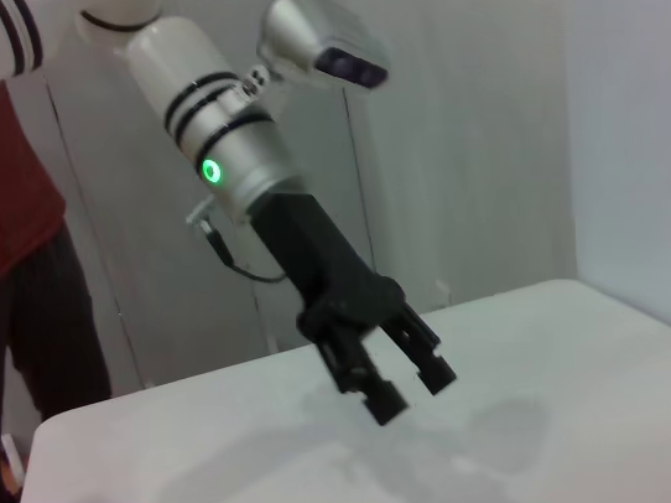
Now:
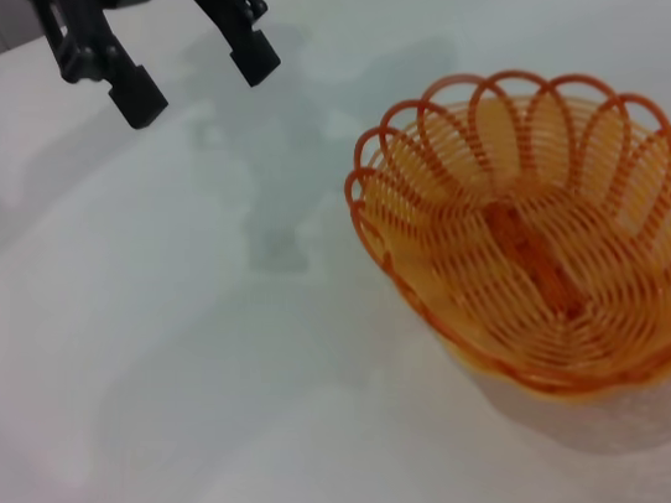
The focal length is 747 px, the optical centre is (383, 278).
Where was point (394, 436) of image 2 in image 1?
out of view
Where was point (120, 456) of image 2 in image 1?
out of view
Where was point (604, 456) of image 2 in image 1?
out of view
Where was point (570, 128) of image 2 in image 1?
out of view
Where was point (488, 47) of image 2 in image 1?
[568, 464]
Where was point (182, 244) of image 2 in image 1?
out of view
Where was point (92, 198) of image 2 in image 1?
out of view
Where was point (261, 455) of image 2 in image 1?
out of view
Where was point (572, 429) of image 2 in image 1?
out of view
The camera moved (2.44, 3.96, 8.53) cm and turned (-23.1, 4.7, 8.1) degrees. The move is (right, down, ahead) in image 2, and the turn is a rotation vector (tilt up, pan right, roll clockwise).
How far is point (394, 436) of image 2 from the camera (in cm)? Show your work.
Same point in image 1: out of view, so can't triangulate
Depth by eye ≈ 29.9 cm
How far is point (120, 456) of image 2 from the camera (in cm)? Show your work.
Same point in image 1: out of view, so can't triangulate
Depth by eye ≈ 31.9 cm
